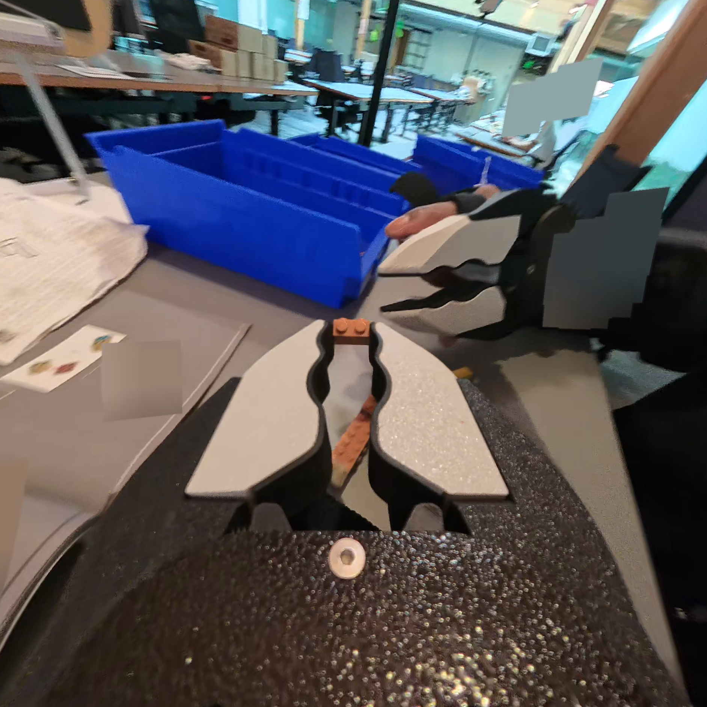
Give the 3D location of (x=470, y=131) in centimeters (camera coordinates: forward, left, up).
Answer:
(357.6, -139.1, 263.8)

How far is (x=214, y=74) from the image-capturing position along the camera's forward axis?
2020 millimetres

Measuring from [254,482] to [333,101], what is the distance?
4522 millimetres

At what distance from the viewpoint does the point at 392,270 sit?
163mm

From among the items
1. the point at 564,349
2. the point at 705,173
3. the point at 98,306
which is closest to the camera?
the point at 98,306

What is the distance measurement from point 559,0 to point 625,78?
150.1 centimetres

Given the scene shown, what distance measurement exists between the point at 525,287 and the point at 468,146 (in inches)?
35.55

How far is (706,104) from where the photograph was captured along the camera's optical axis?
10.092 ft

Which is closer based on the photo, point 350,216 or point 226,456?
point 226,456

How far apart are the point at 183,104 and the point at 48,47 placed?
73.56 inches

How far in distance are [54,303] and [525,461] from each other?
352 millimetres

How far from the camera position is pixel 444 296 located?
7.58 inches

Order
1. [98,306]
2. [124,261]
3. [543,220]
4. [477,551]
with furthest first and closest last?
[124,261], [98,306], [543,220], [477,551]

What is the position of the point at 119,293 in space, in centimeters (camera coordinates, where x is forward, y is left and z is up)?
(29.1, 22.5, 5.9)

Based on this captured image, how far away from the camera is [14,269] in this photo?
25.5 centimetres

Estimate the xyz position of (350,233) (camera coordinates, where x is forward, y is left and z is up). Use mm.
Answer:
(270, 2, 108)

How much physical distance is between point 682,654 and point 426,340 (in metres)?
0.274

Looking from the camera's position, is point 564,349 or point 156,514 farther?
point 564,349

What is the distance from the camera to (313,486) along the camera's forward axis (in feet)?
0.238

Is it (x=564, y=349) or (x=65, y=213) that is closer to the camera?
(x=65, y=213)

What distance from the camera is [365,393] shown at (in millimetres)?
269

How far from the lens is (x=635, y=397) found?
4.980ft

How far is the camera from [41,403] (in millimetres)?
194
